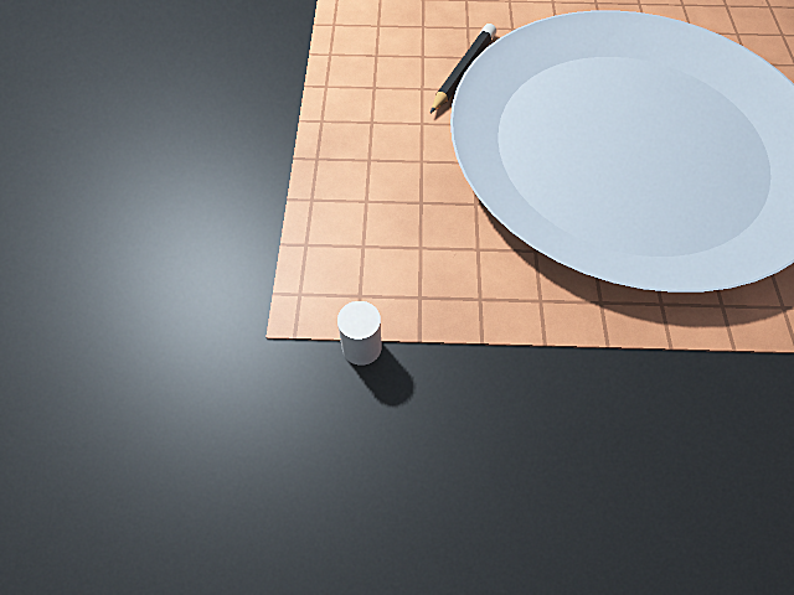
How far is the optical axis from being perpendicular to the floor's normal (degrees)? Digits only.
60

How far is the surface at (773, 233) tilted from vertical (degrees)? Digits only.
66

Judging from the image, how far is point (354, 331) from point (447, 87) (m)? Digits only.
0.217

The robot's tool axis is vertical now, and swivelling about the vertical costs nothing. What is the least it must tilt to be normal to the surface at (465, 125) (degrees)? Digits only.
26

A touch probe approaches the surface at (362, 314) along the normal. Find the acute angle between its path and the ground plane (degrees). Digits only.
90

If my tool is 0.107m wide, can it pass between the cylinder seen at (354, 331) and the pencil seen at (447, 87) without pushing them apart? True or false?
True.

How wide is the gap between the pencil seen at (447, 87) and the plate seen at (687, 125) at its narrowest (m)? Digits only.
0.012

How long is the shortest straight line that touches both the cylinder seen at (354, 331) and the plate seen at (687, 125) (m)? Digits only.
0.098

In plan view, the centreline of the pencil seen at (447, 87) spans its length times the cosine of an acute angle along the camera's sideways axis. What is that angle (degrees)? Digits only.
62

